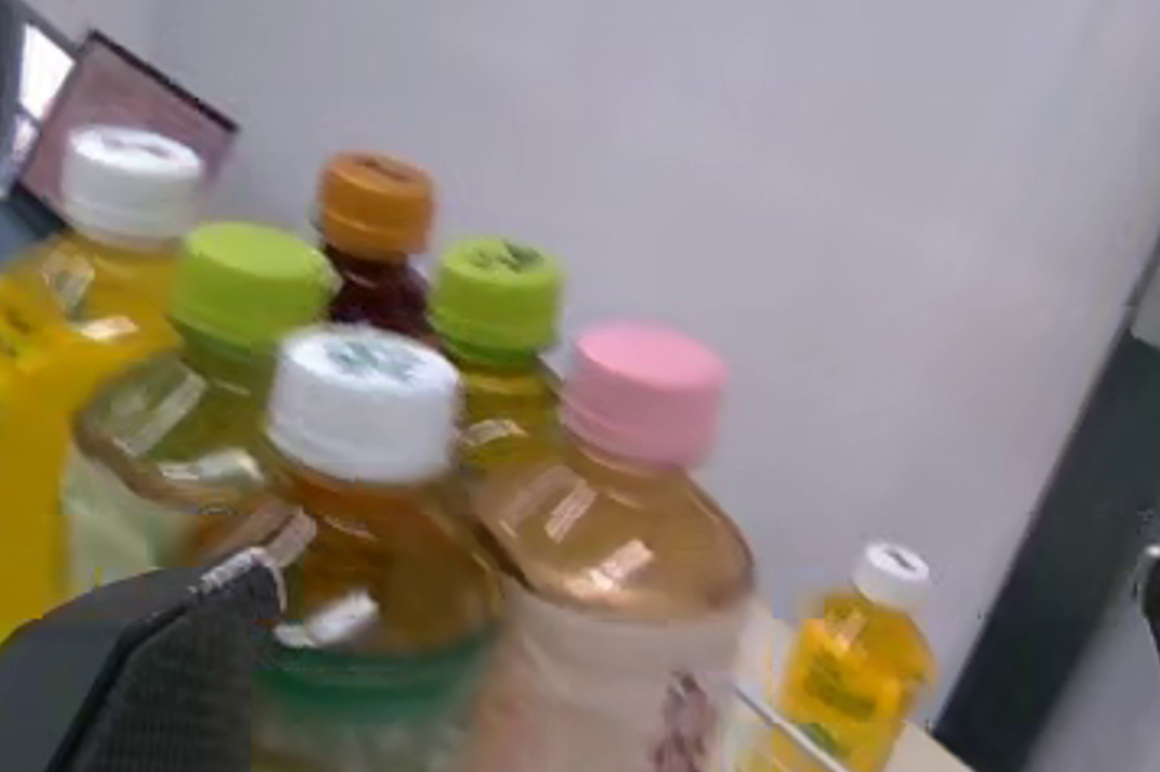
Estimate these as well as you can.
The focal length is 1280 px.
I'm wondering whether the white cap at (366, 399) is less wide than 10 mm. Write 1 for yes and 0 for no.
=> 0
between the small yellow bottle at (76, 307) and the white cap at (366, 399) which is further from camera
=> the small yellow bottle
What depth would a depth sensor at the camera report for the small dark bottle at (373, 200)?
=> 319 mm
How far is the small yellow bottle at (76, 307) away from the white cap at (366, 399)?
=> 138 mm
